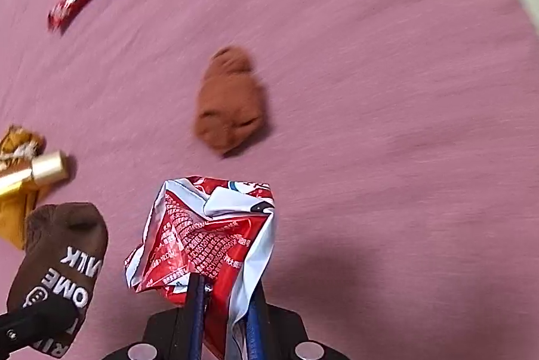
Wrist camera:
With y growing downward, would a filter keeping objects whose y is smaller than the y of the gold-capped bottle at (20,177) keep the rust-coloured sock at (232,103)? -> yes
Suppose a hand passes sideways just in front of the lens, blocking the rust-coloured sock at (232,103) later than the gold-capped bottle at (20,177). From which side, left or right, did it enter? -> left
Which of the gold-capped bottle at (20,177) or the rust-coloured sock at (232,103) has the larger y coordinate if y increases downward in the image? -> the gold-capped bottle
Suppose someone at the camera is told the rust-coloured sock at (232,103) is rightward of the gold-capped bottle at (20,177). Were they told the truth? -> yes
